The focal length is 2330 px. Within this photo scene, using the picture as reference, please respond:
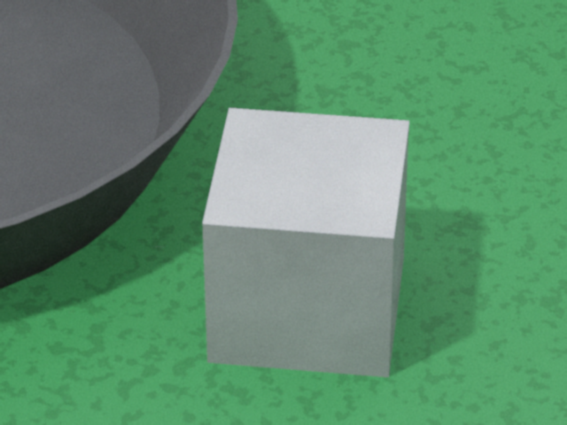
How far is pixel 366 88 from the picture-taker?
0.803 metres

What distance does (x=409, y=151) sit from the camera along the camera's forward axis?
0.776 m

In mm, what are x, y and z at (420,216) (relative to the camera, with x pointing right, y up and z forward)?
(44, -1, 750)

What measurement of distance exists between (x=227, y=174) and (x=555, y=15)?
20.2cm

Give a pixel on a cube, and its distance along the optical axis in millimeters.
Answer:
(306,242), 663 millimeters

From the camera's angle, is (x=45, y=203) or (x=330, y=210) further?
(x=45, y=203)

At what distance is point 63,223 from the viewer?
700 mm

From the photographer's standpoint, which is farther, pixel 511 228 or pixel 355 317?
pixel 511 228

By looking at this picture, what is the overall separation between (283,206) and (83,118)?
0.449 ft

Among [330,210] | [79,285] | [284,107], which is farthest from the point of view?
[284,107]

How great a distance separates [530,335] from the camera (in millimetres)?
707

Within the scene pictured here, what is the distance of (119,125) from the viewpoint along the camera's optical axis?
781 mm

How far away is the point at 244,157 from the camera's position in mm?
687

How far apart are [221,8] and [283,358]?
13.5 cm

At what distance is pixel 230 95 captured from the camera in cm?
80.0

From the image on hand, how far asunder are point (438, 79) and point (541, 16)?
54mm

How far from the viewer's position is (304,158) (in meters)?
0.686

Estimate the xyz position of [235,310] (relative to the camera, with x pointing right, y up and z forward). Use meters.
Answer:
(-0.014, -0.029, 0.683)
